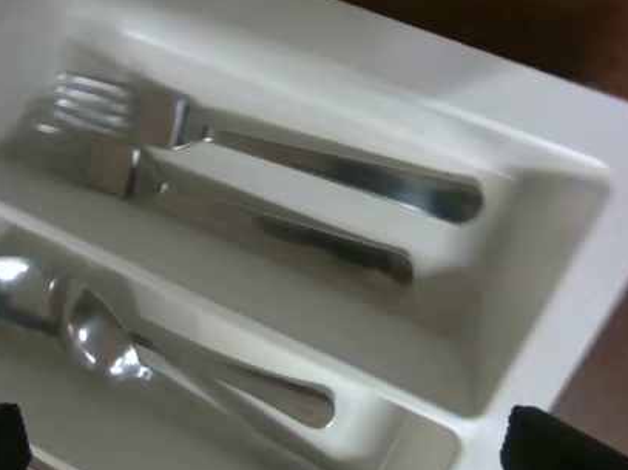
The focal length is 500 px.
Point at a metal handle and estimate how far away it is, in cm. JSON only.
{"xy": [440, 194], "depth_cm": 21.2}
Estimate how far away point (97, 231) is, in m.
0.217
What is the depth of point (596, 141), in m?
0.154
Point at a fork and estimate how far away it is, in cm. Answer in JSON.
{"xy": [148, 114], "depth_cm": 23.7}
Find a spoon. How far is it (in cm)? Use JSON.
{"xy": [50, 302], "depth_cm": 26.3}
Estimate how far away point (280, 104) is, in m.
0.224
